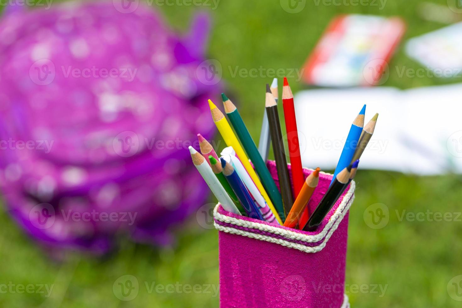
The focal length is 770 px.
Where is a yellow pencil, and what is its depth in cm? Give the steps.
Position in the image: (239, 152)
Endpoints: (208, 100), (281, 224)
Size in the image = √((281 - 208)² + (224 - 100)²) = 144 px
Actual size ≈ 9.5 cm
Depth = focal length · actual size / size in the image = 770 · 9.5 / 144 = 50.8 cm
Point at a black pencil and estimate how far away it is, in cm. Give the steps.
Position in the image: (278, 150)
Endpoints: (267, 84), (288, 211)
Size in the image = √((288 - 267)² + (211 - 84)²) = 129 px
Actual size ≈ 8.8 cm
Depth = focal length · actual size / size in the image = 770 · 8.8 / 129 = 52.5 cm
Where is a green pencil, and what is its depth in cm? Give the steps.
Position in the image: (253, 155)
Endpoints: (222, 93), (285, 218)
Size in the image = √((285 - 222)² + (218 - 93)²) = 140 px
Actual size ≈ 9.4 cm
Depth = focal length · actual size / size in the image = 770 · 9.4 / 140 = 51.7 cm
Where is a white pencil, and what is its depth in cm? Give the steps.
Position in the image: (265, 127)
Endpoints: (263, 160), (275, 78)
Size in the image = √((275 - 263)² + (160 - 78)²) = 83 px
Actual size ≈ 5.9 cm
Depth = focal length · actual size / size in the image = 770 · 5.9 / 83 = 54.7 cm
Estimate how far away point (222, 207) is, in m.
0.52
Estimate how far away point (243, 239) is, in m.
0.51
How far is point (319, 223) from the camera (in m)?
0.50
